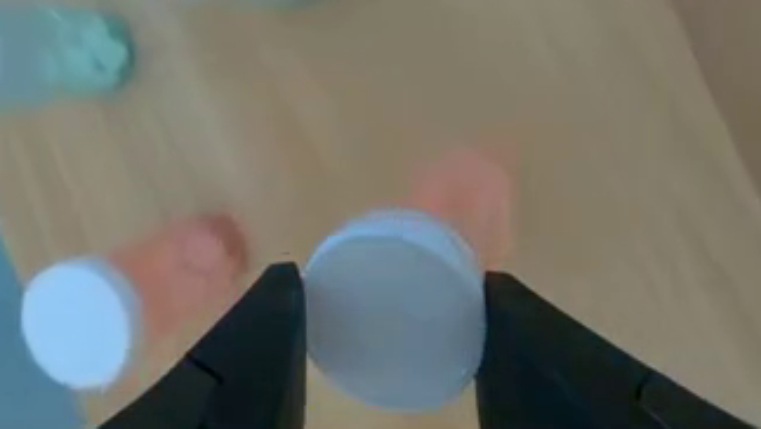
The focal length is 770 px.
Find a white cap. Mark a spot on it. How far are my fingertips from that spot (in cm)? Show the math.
Where the fingertips would meet: at (405, 311), depth: about 11.0 cm
White cap: at (392, 276), depth: about 9.9 cm
Ahead = object depth - fingertip depth = 9.9 - 11.0 = -1.1 cm
Right of the fingertips: about -0.3 cm
Down from the fingertips: about -0.6 cm
Distance = sqrt(ahead^2 + right^2 + down^2) = sqrt((-1.1)^2 + (-0.3)^2 + (-0.6)^2) = 1.3 cm
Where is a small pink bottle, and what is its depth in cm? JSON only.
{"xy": [109, 300], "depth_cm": 15.3}
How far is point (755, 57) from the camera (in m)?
0.205
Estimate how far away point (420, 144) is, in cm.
19.1
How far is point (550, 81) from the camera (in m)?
0.180
